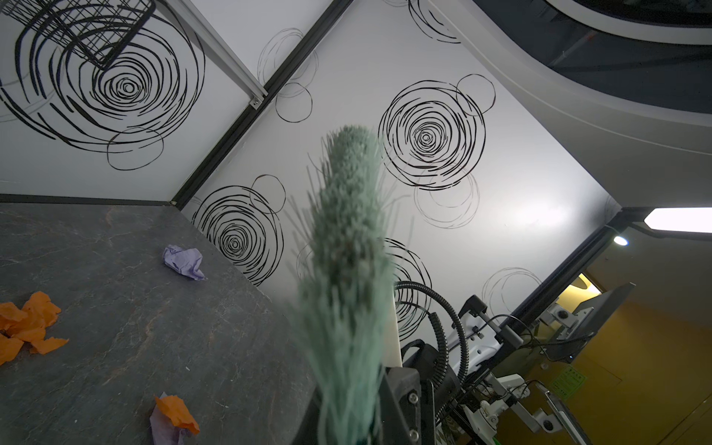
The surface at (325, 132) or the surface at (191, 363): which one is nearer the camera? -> The surface at (191, 363).
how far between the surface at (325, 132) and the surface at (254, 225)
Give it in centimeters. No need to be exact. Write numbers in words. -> Thirty-six centimetres.
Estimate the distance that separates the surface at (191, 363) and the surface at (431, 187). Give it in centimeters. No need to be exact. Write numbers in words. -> Seventy-one centimetres.
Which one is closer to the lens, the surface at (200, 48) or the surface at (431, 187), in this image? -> The surface at (200, 48).
